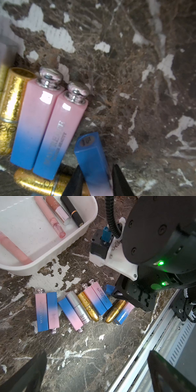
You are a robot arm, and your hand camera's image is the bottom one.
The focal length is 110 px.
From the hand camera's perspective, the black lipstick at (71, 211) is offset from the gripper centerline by 13.6cm up.
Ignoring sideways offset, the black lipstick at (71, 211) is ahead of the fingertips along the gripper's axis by 27.3cm.
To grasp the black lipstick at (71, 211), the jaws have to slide left.
